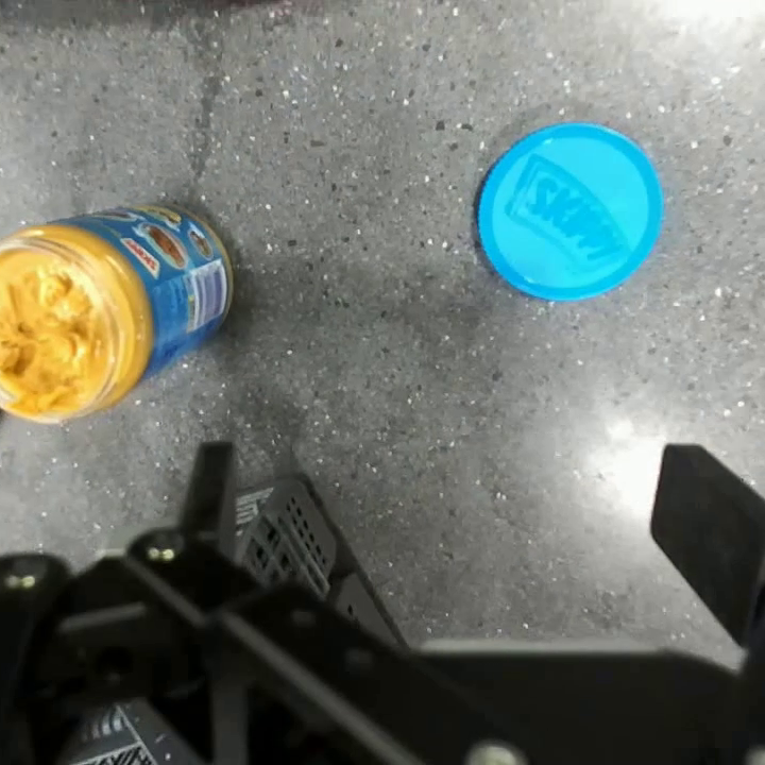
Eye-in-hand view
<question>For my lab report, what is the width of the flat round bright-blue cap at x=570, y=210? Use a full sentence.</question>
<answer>The breadth of the flat round bright-blue cap at x=570, y=210 is about 7.3 cm.</answer>
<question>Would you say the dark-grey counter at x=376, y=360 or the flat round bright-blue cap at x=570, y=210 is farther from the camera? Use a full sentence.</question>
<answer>Comparing the dark-grey counter at x=376, y=360 with the flat round bright-blue cap at x=570, y=210, the object at greater depth is the dark-grey counter.</answer>
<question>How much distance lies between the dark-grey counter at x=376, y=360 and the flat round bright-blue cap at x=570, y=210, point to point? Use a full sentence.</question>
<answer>A straight line from the dark-grey counter at x=376, y=360 to the flat round bright-blue cap at x=570, y=210 would be 11.1 cm long.</answer>
